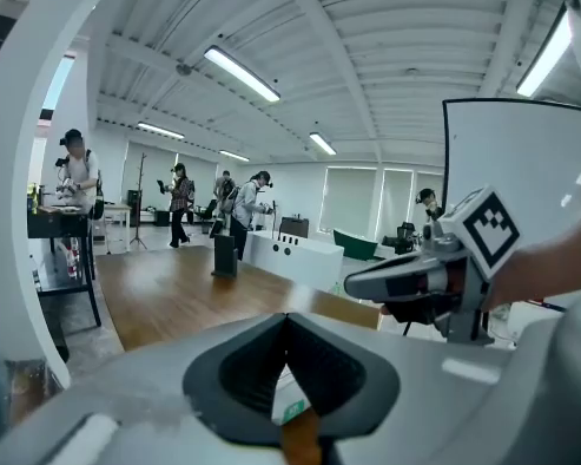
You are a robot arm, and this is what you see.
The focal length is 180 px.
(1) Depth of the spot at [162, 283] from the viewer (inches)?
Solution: Approximately 19.5 inches
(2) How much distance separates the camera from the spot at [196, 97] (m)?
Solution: Approximately 2.531 meters
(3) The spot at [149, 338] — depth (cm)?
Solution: Approximately 27.4 centimeters
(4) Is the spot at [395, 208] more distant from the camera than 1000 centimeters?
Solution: No
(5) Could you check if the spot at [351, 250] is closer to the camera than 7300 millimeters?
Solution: Yes
